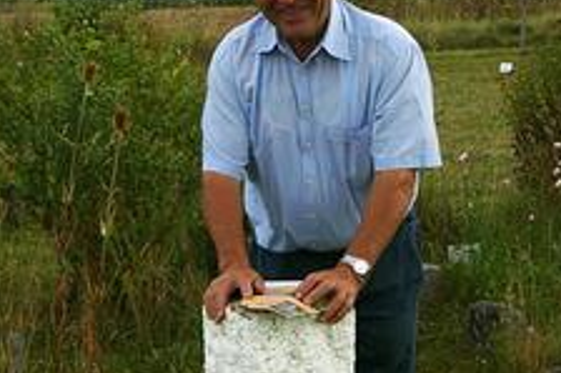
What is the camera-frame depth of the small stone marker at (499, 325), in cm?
561.3
